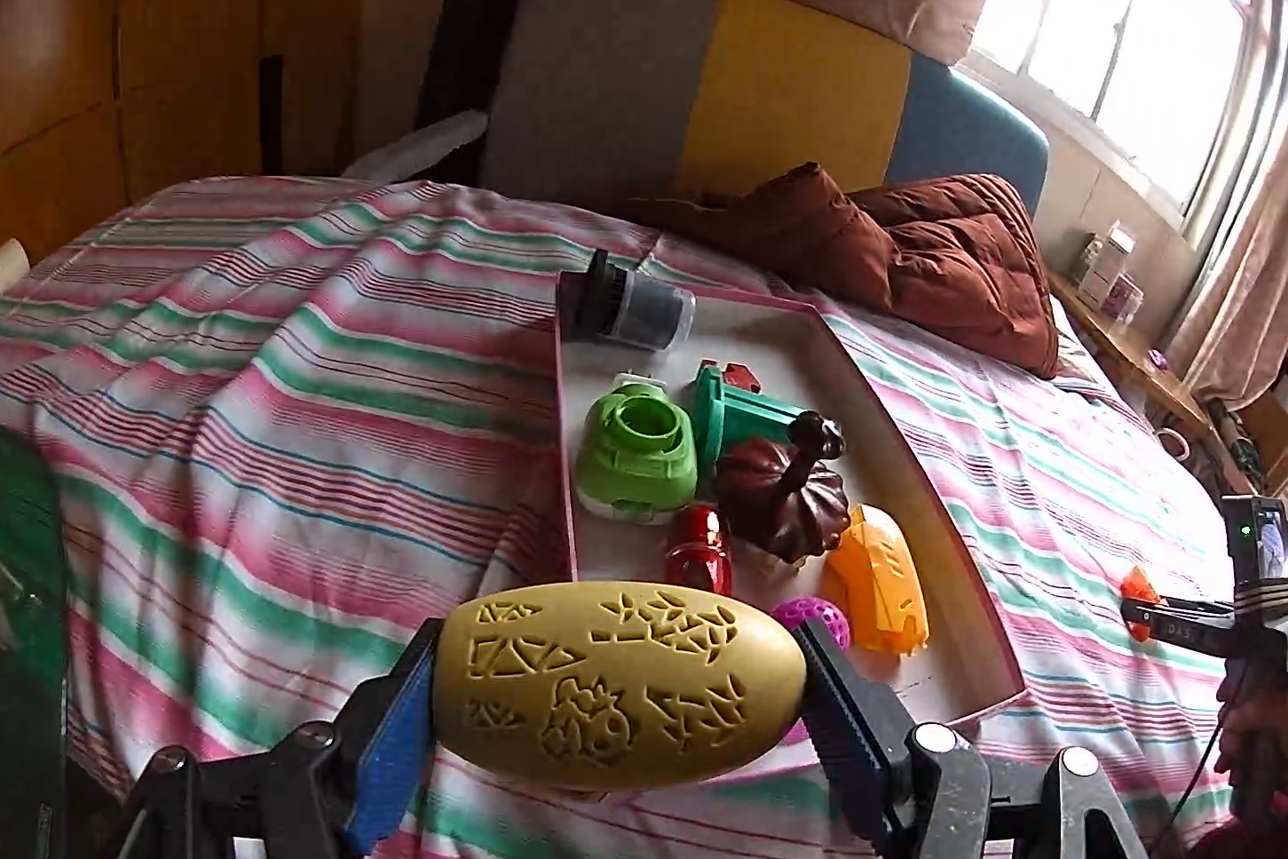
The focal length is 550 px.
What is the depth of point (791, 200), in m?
0.422
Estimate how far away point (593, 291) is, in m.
0.292
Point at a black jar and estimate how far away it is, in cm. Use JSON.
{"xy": [641, 307], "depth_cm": 30.4}
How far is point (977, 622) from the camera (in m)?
0.213
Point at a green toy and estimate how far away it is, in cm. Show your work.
Position in the image: (636, 449)
Edge pixels: (579, 440), (696, 459)
Size in the image = √((696 - 579)² + (459 - 440)²) = 119 px
Real size ≈ 5.0 cm
Distance from the camera = focal length × real size / size in the image = 550 × 5.0 / 119 = 23.1 cm
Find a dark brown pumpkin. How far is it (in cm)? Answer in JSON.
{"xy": [783, 503], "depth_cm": 21.9}
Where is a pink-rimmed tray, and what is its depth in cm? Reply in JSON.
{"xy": [931, 505], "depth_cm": 25.4}
